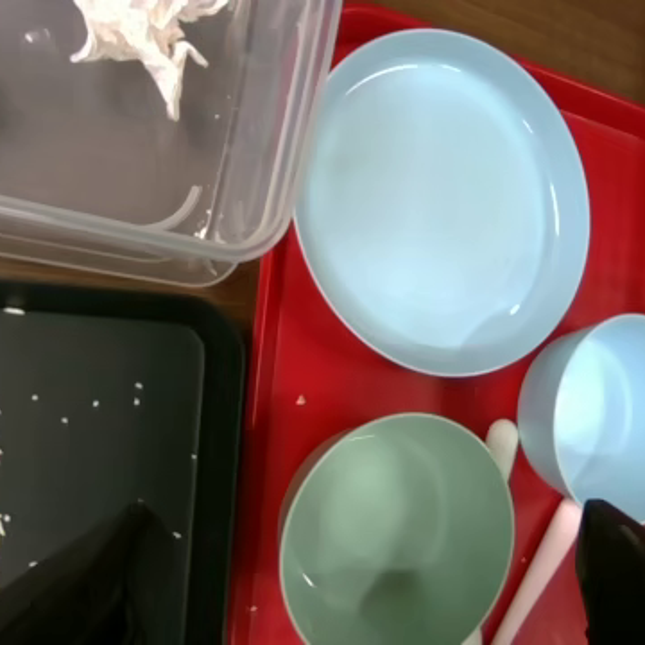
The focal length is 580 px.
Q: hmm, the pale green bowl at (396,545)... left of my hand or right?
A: Right.
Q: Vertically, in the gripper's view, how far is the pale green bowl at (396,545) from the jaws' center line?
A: Down by 0.171 m.
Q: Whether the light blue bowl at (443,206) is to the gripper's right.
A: Yep.
